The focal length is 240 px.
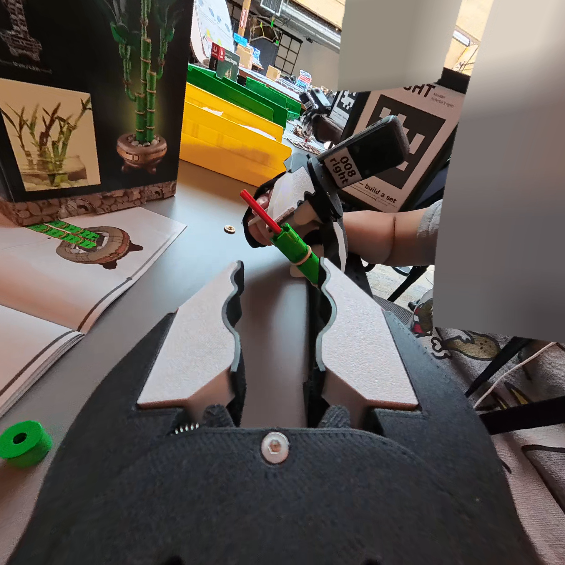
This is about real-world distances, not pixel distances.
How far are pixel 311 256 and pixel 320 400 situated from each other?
124 mm

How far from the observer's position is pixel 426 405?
62 millimetres

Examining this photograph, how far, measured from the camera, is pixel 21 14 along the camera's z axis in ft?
0.524

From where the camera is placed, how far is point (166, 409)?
0.062m

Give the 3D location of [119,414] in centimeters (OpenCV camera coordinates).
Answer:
(-4.1, 3.3, 6.0)

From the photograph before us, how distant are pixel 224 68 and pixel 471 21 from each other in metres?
6.020

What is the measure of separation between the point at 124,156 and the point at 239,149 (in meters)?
0.254

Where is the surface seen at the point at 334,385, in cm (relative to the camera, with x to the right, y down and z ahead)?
(1.5, 3.0, 6.9)

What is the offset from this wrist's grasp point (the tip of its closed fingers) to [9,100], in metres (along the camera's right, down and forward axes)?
(-0.202, -0.121, 0.023)

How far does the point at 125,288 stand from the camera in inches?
8.55

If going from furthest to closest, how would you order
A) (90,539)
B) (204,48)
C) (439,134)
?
1. (204,48)
2. (439,134)
3. (90,539)

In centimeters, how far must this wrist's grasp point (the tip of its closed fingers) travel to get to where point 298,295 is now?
16.6

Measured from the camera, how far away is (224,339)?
8.1 cm

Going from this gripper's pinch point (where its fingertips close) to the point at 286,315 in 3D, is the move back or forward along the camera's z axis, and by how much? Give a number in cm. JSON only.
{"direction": "forward", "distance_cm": 12.6}

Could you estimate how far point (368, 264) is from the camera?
1200 millimetres

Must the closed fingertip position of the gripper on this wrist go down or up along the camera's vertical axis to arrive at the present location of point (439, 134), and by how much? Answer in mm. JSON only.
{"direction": "up", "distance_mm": 299}

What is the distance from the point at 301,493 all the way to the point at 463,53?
7.817 metres

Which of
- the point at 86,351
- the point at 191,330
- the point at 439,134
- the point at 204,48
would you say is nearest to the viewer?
the point at 191,330

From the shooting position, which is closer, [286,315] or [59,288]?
[59,288]

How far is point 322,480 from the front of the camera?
45 millimetres

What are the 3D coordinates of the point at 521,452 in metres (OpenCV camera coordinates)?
(0.185, 0.132, 0.184)

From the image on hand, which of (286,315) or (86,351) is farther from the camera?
(286,315)

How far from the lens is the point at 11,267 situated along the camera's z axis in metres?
0.188

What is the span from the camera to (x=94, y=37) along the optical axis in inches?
7.69

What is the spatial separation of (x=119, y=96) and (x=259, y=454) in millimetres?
326

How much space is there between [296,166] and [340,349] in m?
0.180

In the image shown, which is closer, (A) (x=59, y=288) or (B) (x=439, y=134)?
(A) (x=59, y=288)
